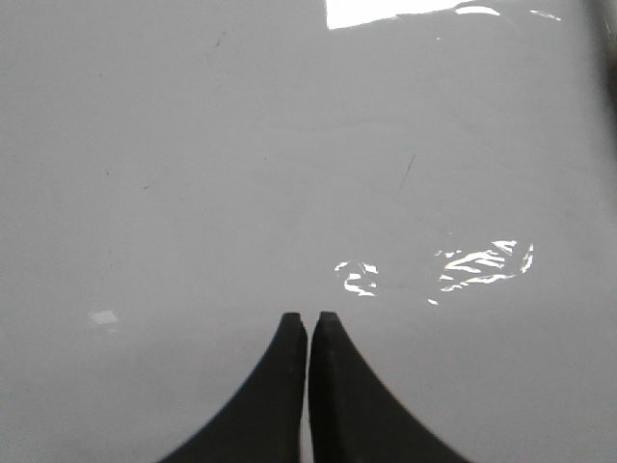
### How much distance separates the camera from point (x=227, y=278)? [millimeters] Roughly is fine. Answer in JSON.
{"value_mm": 187}

### i need the depth for point (x=418, y=228)
[millimeters] Roughly is fine. Answer in JSON.
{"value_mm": 189}

### Depth of point (x=320, y=315) from the viewer? [millimeters] Roughly is fine. Answer in JSON.
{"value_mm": 178}

